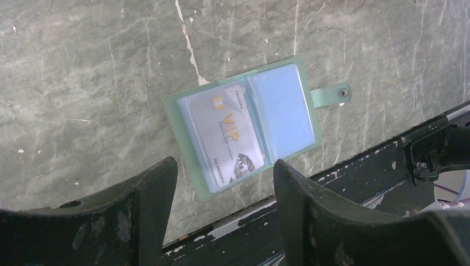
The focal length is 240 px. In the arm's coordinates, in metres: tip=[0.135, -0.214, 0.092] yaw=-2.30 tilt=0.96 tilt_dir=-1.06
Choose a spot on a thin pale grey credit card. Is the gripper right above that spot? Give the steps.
Thin pale grey credit card: at (220, 118)
Going straight down, the gripper lands at: (190, 152)
Error right in the picture ≈ 0.024 m
Error up in the picture ≈ 0.032 m
Picture right, in the arm's axes = (cos(yaw), sin(yaw)) = (cos(-2.30), sin(-2.30)) = (-0.666, -0.746)
Picture up, in the arm's axes = (-sin(yaw), cos(yaw)) = (0.746, -0.666)
Move = error right × picture right + error up × picture up = 0.024 × (-0.666, -0.746) + 0.032 × (0.746, -0.666) = (0.008, -0.039) m
Goal = tip + move = (0.135, -0.214) + (0.008, -0.039) = (0.143, -0.253) m
Length of the move = √(0.008² + (-0.039)²) = 0.040 m
Lined up (within 0.02 m)? 0.040 ≥ 0.02, so no
